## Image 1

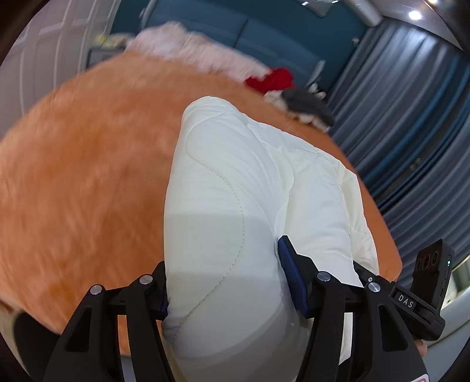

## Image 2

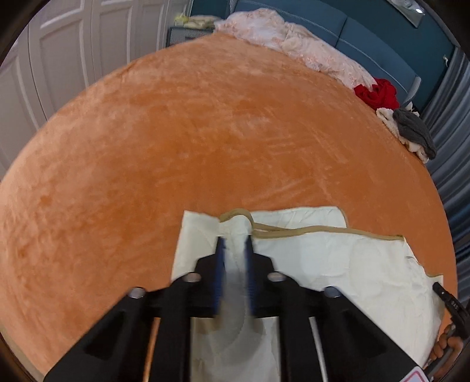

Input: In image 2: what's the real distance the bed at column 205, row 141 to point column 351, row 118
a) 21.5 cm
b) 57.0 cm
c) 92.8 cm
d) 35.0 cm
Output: b) 57.0 cm
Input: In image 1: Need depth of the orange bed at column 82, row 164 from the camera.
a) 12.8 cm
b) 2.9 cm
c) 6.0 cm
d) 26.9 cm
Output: d) 26.9 cm
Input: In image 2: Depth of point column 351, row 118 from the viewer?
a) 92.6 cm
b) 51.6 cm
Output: b) 51.6 cm
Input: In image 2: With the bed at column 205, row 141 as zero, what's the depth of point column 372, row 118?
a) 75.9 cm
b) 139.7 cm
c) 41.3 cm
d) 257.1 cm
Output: c) 41.3 cm
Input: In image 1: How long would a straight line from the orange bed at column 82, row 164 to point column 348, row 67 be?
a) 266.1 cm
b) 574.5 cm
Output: a) 266.1 cm
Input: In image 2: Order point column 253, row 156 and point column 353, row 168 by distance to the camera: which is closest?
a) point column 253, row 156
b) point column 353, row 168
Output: a) point column 253, row 156
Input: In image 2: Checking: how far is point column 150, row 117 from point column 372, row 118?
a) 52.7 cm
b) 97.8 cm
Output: b) 97.8 cm
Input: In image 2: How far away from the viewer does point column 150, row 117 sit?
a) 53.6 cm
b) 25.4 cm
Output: b) 25.4 cm
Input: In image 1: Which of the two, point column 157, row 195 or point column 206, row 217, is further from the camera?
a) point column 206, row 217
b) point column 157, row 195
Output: b) point column 157, row 195
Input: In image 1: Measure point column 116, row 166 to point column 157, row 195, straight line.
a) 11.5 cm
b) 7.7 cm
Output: a) 11.5 cm
